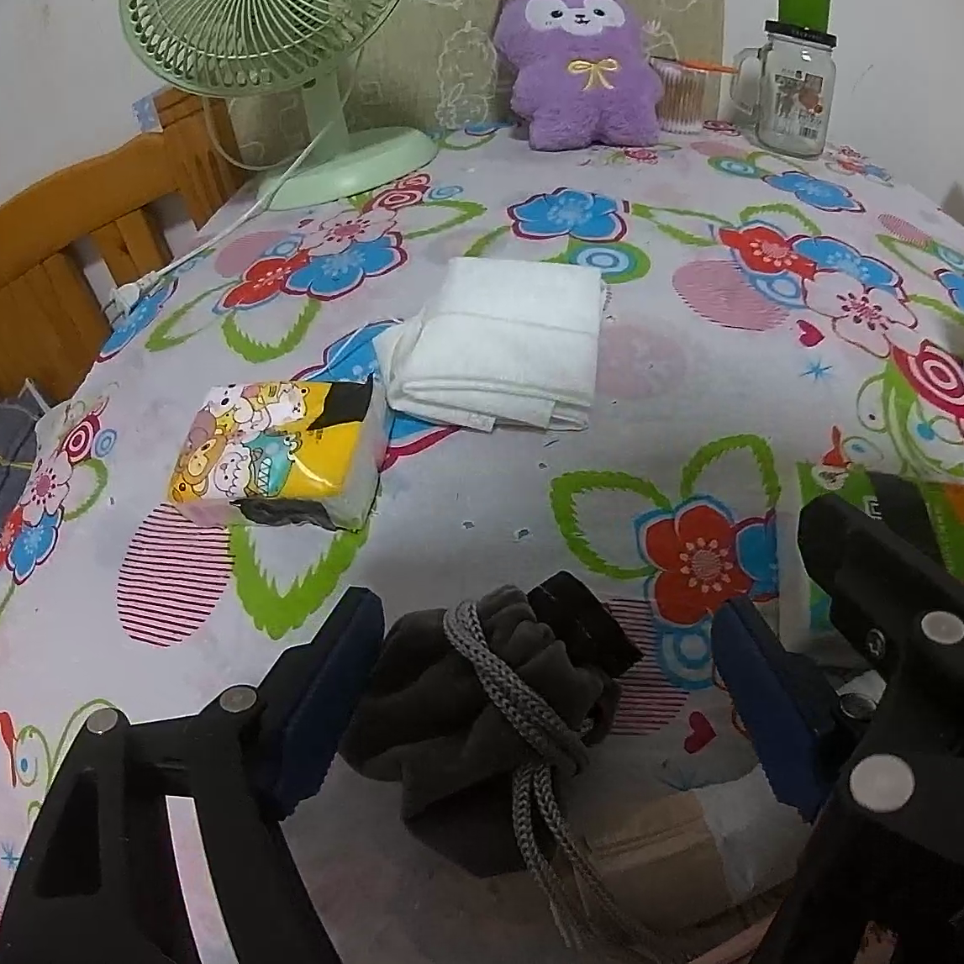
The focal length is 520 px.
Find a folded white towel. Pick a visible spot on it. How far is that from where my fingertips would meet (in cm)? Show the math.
Where the fingertips would meet: at (543, 593), depth ~ 13.1 cm
Folded white towel: at (506, 343), depth ~ 17.7 cm
Forward = object depth - fingertip depth = 17.7 - 13.1 = 4.6 cm
Right of the fingertips ~ -1.3 cm
Down from the fingertips ~ -7.5 cm
Total distance = sqrt(forward**2 + right**2 + down**2) = sqrt(4.6**2 + (-1.3)**2 + (-7.5)**2) = 8.9 cm
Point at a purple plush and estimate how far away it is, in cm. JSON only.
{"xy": [580, 65], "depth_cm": 34.9}
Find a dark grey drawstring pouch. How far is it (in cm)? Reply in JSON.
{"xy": [487, 719], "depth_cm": 9.0}
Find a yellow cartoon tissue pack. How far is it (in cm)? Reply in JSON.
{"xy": [280, 451], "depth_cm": 14.7}
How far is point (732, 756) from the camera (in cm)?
10.8
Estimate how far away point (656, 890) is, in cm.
7.8
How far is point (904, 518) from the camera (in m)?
0.118
